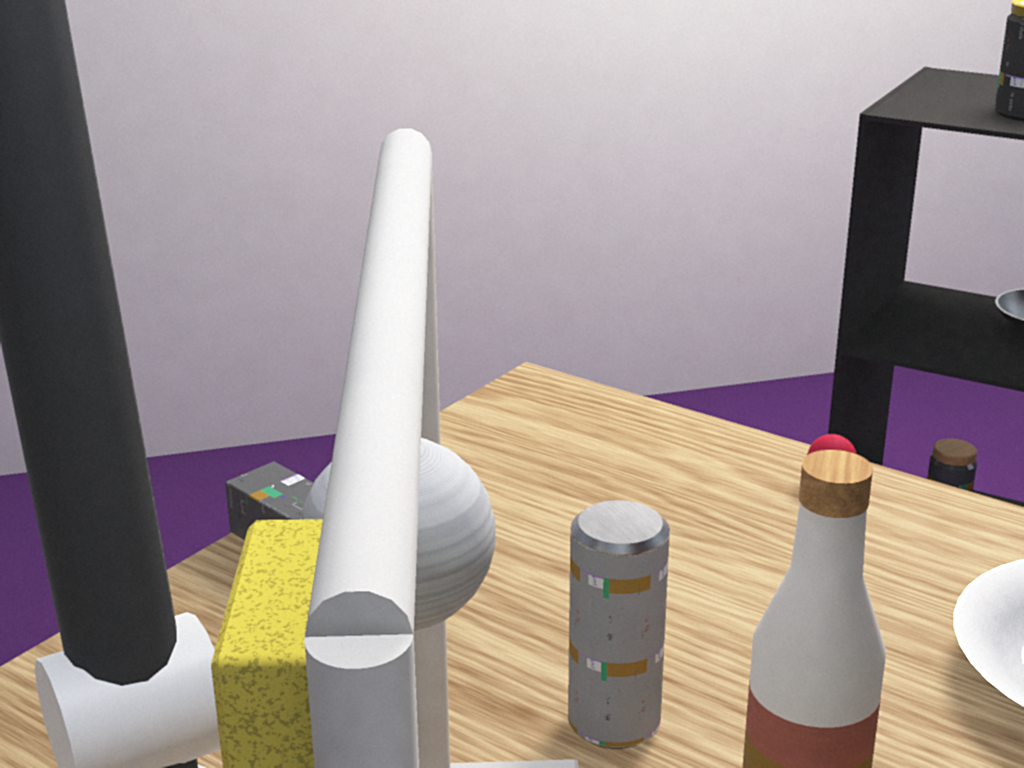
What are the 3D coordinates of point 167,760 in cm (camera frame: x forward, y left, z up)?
(66.2, 15.9, -17.4)

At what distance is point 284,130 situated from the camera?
278.7 centimetres

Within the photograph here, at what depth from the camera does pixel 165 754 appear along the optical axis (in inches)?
25.94

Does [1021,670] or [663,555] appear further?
[1021,670]

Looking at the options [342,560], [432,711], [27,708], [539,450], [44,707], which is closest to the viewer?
[342,560]

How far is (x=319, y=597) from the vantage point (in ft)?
0.969

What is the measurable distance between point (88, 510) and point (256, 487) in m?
0.368

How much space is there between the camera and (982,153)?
3218 mm

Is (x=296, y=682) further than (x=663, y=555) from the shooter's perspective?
No

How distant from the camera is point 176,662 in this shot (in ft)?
2.167

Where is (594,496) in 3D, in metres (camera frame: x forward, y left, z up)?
(1.059, -0.061, -0.083)

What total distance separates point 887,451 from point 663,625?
232.7 centimetres

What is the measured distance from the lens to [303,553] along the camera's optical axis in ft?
1.132

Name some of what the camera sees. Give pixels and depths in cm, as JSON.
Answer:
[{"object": "can", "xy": [617, 623], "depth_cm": 76.2}]

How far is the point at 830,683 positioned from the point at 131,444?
32.5cm

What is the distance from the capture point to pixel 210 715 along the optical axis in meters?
0.663

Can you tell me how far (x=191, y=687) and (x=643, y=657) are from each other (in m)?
0.247

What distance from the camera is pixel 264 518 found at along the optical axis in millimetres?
975
